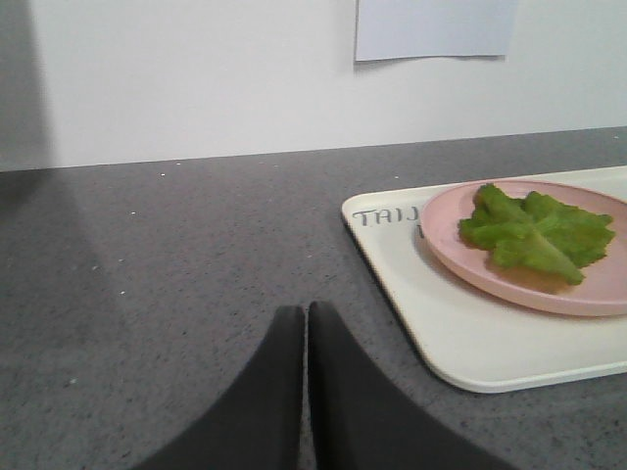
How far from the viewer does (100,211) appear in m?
0.52

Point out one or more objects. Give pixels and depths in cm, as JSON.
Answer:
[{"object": "leaf", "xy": [534, 230], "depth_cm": 38.7}, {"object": "tray", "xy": [470, 338], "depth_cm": 31.7}]

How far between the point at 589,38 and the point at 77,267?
2.250ft

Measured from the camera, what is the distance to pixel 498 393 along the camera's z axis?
28.0cm

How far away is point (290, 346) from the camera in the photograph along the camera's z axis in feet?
0.30

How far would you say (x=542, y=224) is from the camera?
401 mm

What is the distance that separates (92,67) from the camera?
1.972ft

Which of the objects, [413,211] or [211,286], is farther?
[413,211]

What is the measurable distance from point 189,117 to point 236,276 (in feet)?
1.03

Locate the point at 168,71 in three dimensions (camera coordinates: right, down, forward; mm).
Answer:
(-168, -181, 612)

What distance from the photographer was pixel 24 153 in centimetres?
63.7

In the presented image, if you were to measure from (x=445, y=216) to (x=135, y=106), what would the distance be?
1.365 ft

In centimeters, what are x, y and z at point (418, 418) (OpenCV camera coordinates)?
(1.7, 3.0, 7.2)

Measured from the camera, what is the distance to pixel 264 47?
0.61 m

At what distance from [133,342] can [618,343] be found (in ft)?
1.04

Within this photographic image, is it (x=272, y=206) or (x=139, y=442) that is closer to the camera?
(x=139, y=442)

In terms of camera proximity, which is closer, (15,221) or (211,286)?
(211,286)

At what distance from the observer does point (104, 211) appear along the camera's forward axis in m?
0.52
